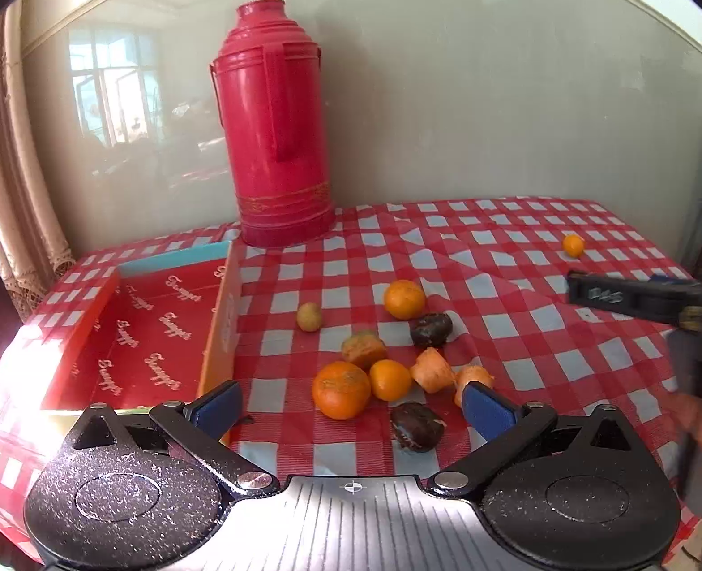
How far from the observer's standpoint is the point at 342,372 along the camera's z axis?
0.728 ft

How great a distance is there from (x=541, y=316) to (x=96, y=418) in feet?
1.166

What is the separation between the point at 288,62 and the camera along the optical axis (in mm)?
329

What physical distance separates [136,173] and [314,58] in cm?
40.1

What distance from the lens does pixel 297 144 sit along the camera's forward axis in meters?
0.398

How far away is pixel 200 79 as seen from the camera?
44.8cm

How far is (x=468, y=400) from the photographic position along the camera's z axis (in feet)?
0.406

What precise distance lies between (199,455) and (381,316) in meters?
0.269

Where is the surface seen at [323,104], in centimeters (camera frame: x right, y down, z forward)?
(-4.5, -29.9, 49.5)

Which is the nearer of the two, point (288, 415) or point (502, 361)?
point (288, 415)

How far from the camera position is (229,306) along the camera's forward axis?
309 mm

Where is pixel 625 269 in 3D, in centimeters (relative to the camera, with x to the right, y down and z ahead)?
(39.5, -3.0, 36.2)

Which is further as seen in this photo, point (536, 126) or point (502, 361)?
point (536, 126)

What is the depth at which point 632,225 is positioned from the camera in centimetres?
62.9

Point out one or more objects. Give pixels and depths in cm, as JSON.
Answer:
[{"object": "small yellowish fruit", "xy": [309, 316], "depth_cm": 30.6}, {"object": "red open box", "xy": [143, 334], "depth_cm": 32.2}, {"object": "tall red thermos", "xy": [278, 128], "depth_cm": 36.0}, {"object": "dark fruit", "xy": [417, 426], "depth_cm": 19.3}, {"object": "red checked tablecloth", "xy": [511, 262], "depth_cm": 38.9}]

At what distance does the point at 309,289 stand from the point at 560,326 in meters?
0.273

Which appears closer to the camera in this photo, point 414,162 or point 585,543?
point 585,543

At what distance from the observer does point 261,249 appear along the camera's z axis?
461mm
